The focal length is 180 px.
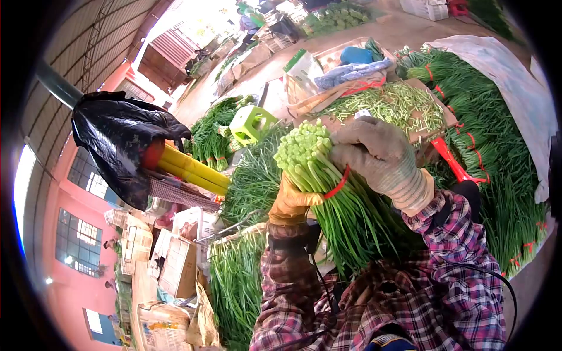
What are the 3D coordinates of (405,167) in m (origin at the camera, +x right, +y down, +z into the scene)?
(0.116, -0.010, 0.153)

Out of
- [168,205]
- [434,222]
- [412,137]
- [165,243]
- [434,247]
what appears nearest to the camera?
[434,222]

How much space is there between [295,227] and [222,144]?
1578 mm

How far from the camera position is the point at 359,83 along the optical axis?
0.74 m

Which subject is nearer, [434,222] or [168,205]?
[434,222]

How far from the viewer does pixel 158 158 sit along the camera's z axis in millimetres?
726

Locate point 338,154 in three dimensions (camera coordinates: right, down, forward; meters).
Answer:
(0.053, -0.025, 0.191)

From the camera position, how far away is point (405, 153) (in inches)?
5.90

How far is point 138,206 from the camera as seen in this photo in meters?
0.71

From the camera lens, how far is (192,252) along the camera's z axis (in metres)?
0.89

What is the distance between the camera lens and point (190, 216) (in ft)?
4.07

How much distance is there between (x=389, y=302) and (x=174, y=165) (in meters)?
1.14

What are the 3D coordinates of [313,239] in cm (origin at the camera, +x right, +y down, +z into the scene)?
(4.8, 12.5, 34.7)

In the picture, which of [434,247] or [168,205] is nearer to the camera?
[434,247]

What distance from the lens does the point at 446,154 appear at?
1.512 feet

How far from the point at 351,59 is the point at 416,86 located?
18.86 inches

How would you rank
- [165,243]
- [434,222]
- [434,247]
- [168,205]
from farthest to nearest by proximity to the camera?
[168,205] → [165,243] → [434,247] → [434,222]

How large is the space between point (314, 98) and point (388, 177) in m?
0.81

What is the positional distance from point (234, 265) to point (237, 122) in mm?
1127

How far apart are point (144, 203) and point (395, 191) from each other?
1.04 m

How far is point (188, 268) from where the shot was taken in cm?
82.9

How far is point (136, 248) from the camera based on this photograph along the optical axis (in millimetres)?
1309

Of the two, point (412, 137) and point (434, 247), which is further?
point (412, 137)
